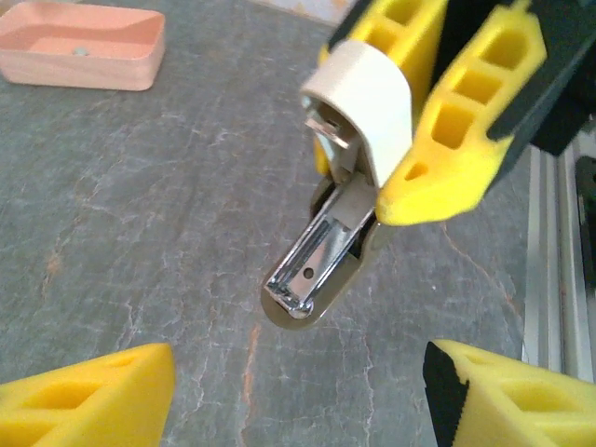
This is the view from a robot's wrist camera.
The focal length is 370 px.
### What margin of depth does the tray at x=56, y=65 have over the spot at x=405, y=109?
323 millimetres

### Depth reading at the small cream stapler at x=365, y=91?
75 millimetres

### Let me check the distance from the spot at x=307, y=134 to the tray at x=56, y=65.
293 millimetres

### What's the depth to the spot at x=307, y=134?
423 millimetres

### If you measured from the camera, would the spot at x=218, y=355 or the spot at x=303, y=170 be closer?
the spot at x=218, y=355

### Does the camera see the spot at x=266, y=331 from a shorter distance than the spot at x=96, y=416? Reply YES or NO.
NO

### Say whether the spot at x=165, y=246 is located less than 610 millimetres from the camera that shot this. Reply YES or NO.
YES

